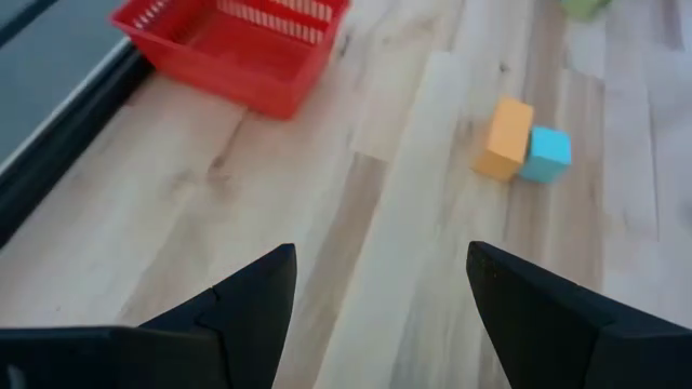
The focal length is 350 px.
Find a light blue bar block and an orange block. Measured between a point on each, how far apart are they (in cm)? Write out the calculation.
Light blue bar block: at (548, 156), depth ≈ 26.4 cm
Orange block: at (498, 162), depth ≈ 27.0 cm
Gap across the image ≈ 3.6 cm
Depth gap = 27.0 − 26.4 = 0.6 cm
Straight-line distance = √(gap across the image² + depth gap²) = √(3.6² + 0.6²) = 3.6 cm
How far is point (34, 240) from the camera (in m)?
0.236
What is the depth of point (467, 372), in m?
0.221
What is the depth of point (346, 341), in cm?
22.4
